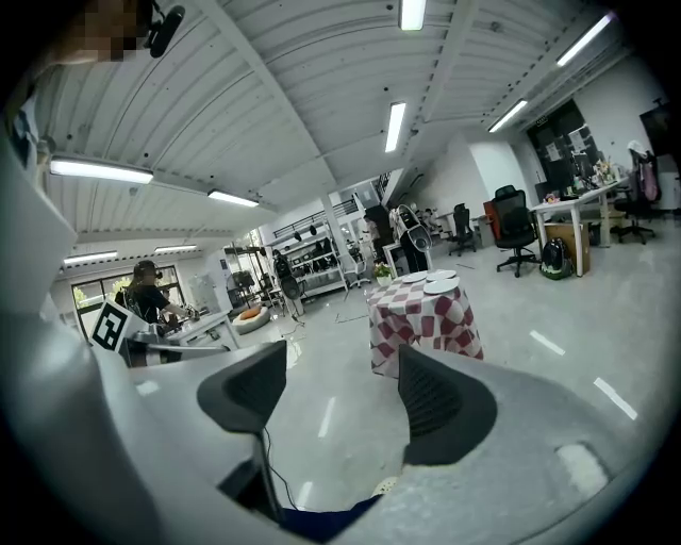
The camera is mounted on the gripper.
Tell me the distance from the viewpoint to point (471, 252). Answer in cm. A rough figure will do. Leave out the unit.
304

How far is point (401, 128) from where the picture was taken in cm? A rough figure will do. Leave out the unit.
248

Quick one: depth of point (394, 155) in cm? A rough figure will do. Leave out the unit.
356

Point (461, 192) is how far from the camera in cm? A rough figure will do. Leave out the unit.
352

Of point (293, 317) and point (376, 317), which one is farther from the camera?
point (293, 317)

